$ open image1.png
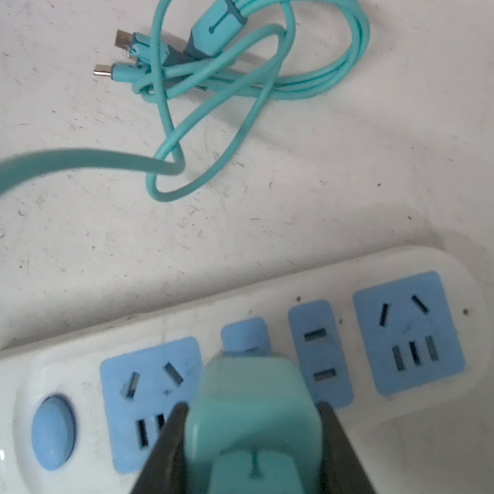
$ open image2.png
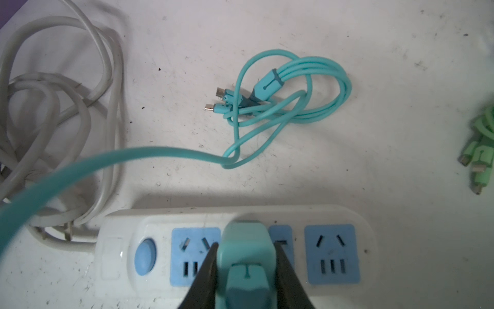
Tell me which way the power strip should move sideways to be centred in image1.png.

Left.

